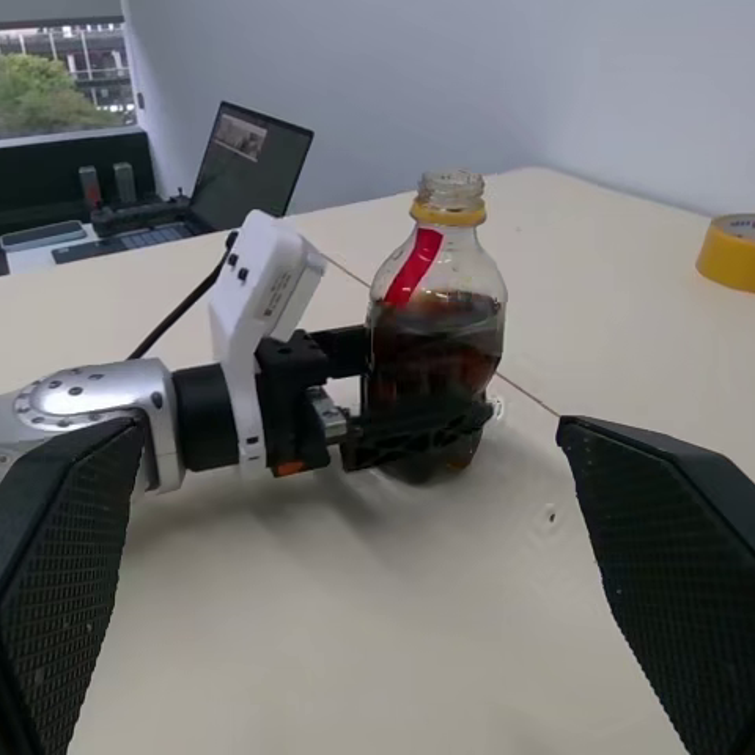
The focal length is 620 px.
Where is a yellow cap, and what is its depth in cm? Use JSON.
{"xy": [752, 250], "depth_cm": 47.1}
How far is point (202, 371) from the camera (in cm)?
25.9
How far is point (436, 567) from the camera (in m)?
0.270
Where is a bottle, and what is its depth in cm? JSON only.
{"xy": [438, 294], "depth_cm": 26.2}
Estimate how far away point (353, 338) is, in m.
0.292
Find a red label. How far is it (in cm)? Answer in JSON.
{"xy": [419, 260], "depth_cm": 26.6}
